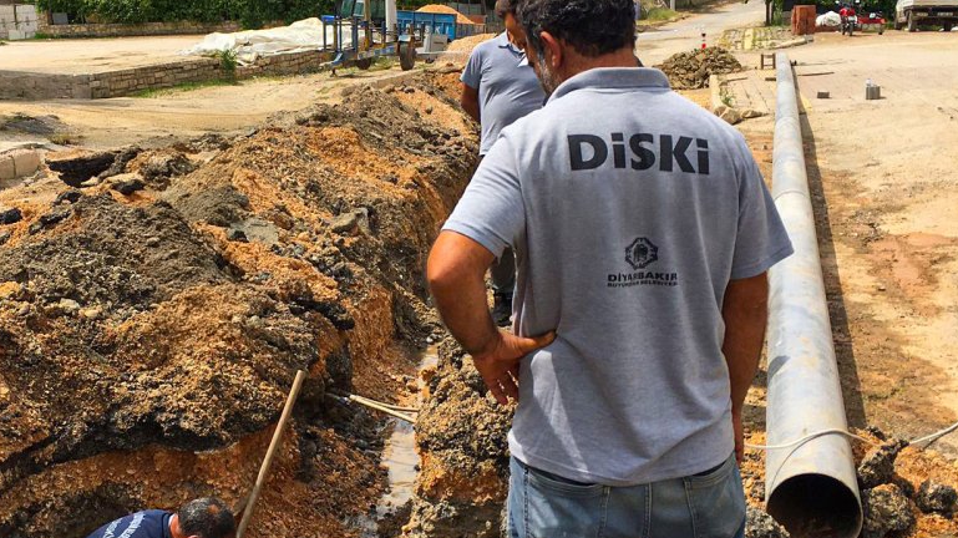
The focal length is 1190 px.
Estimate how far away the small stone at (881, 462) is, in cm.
462.1
